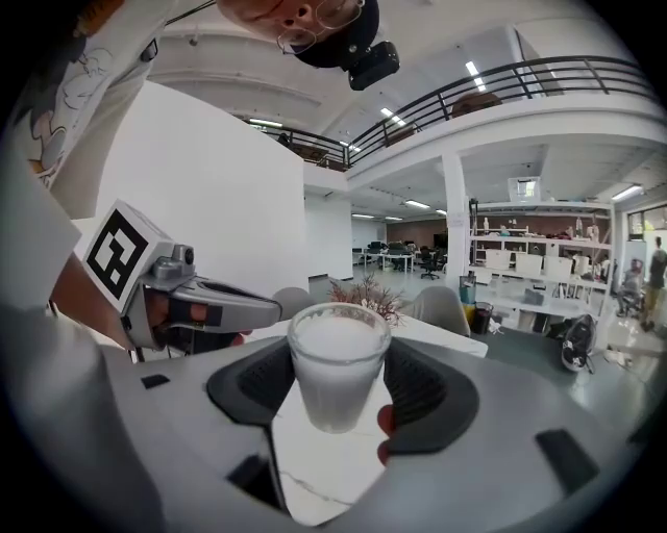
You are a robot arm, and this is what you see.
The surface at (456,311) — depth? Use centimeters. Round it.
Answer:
73 centimeters.
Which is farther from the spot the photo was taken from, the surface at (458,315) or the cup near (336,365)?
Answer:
The surface at (458,315).
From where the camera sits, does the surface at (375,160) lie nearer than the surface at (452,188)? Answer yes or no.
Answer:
No.
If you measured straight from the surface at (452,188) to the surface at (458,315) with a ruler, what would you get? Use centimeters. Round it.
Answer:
191 centimeters.
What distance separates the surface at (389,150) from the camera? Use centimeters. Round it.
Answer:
239 centimeters.
